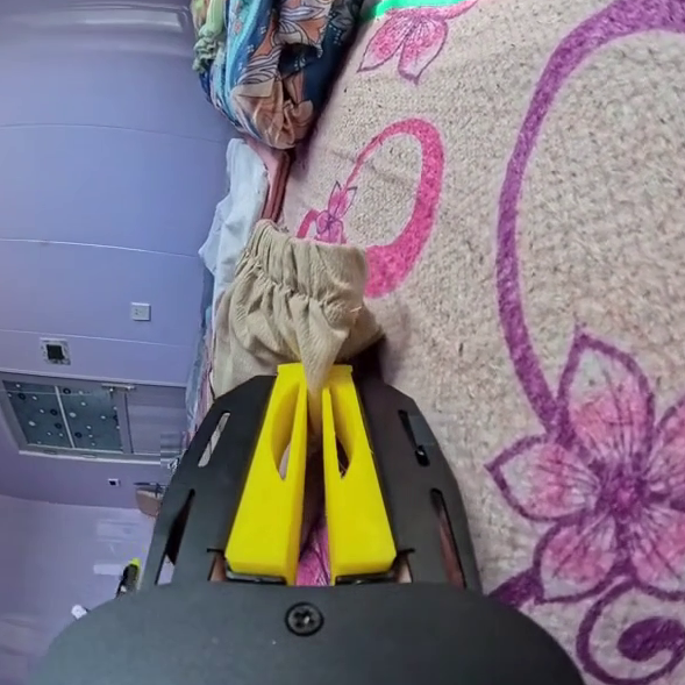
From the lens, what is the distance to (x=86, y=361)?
155.2 cm

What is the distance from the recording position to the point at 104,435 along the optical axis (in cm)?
192.3

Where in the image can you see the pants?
[298, 311]

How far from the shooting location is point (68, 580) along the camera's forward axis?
1661 millimetres

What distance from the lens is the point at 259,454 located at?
3.11 inches

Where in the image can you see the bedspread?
[635, 264]

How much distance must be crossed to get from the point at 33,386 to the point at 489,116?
2.474 m

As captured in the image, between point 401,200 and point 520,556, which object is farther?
point 401,200

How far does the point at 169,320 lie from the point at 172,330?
0.071 meters

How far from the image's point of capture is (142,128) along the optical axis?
1.044 meters

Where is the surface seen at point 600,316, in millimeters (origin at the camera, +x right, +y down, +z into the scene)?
(64, -7, 68)

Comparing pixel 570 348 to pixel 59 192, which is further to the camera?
pixel 59 192

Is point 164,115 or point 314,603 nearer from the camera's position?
point 314,603

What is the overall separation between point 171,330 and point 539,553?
6.119 feet

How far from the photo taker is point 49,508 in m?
2.039

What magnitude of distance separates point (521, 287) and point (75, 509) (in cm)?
366.9

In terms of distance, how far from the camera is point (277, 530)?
6.1 centimetres

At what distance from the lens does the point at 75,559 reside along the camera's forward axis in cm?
183.7

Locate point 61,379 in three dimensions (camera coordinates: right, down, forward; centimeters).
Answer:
(-173.2, 19.9, 155.0)
